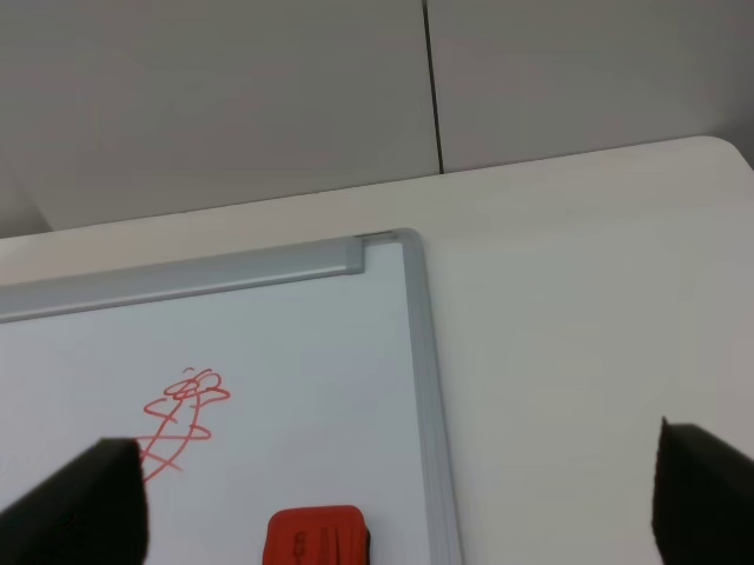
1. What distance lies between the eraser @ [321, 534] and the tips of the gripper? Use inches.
12.0 in.
